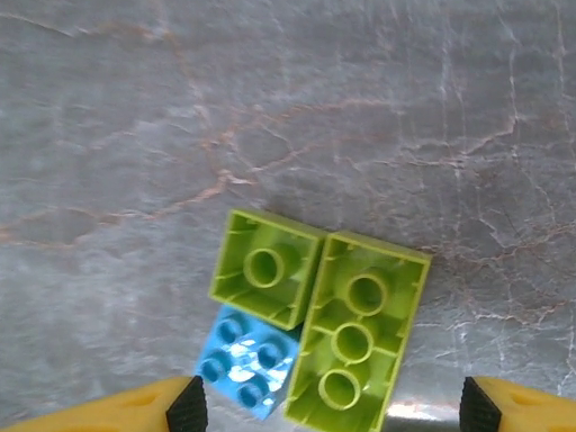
Suppose the frame gets spun around a half turn. Would the upside-down long lime brick at <354, 340> then be to the left or right of the small lime brick at <266, 269>?
Left
A curtain drawn across the picture starting from the left side would cover which first, the blue brick at <246, 360> or the upside-down long lime brick at <354, 340>?
The blue brick
In a Cartesian frame with y pointing up over the image, would subtracting the y of the small lime brick at <266, 269> from the y of the blue brick at <246, 360> give a negative or positive number?
Negative
